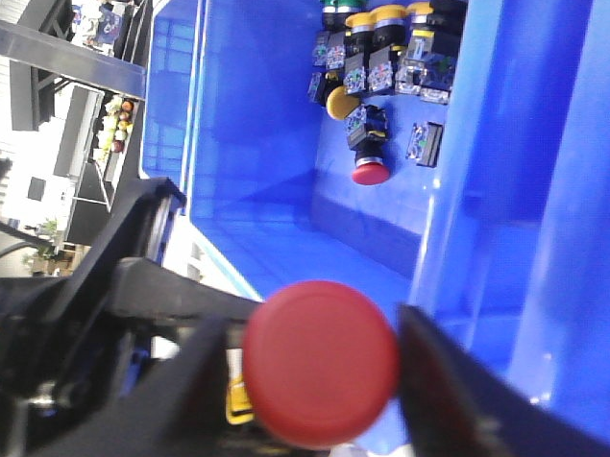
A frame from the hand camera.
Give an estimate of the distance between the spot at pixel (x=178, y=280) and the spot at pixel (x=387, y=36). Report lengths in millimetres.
about 351 millimetres
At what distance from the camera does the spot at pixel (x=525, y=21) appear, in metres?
about 0.172 metres
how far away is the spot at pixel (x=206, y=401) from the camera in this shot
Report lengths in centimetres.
about 9.5 centimetres
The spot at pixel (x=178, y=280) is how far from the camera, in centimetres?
about 17.1 centimetres
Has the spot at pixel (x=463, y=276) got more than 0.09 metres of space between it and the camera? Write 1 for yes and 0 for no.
1
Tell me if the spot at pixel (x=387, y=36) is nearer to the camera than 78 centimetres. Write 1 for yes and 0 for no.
1
